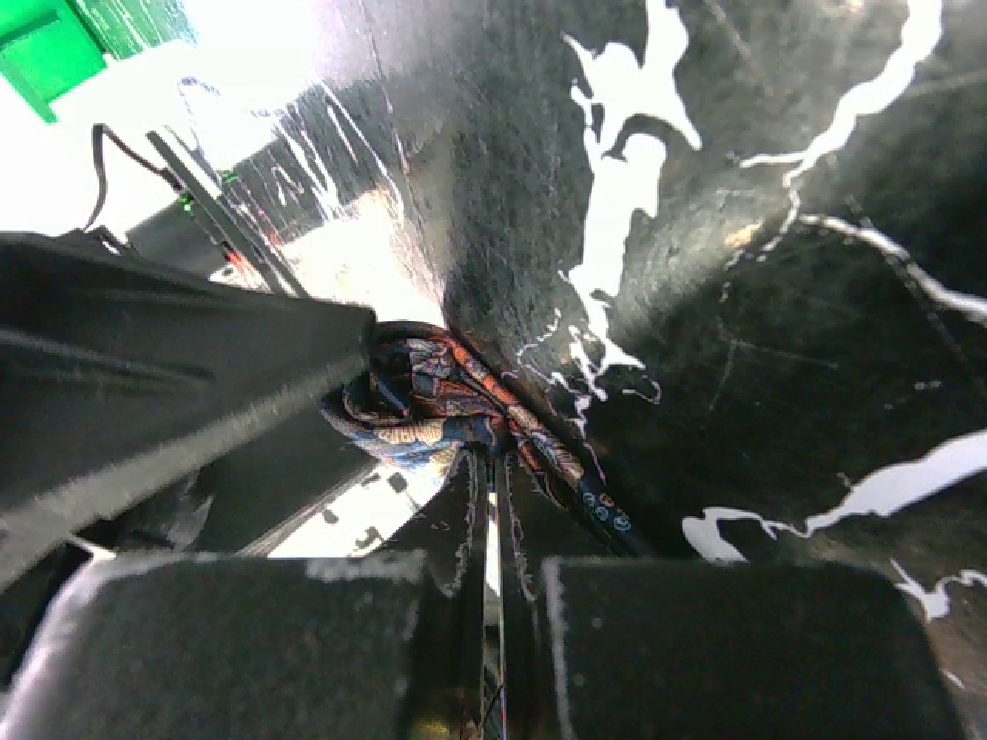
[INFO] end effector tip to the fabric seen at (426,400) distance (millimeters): 23
